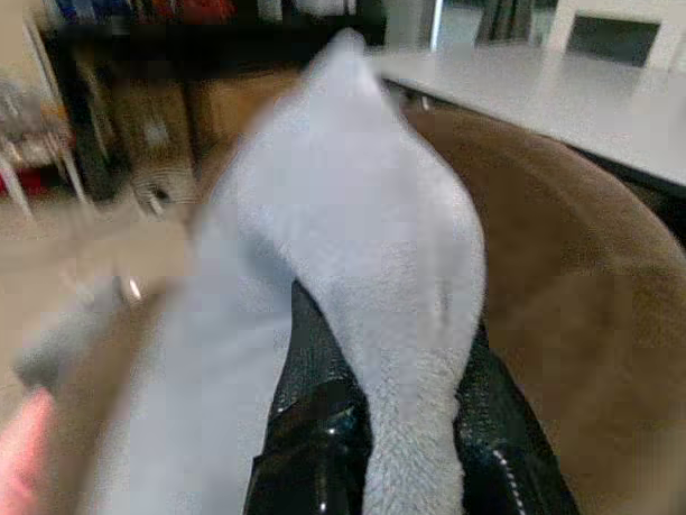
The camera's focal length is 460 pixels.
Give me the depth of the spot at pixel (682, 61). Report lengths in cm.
Close to 102.6 cm.
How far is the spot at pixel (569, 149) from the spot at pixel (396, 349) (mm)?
It's about 644 mm.
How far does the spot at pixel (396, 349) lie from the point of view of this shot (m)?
I'd say 0.061 m.
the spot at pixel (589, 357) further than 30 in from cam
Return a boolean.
False
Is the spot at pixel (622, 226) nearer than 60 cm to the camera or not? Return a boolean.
True
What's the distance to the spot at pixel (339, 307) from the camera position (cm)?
I'd say 6.6 cm.
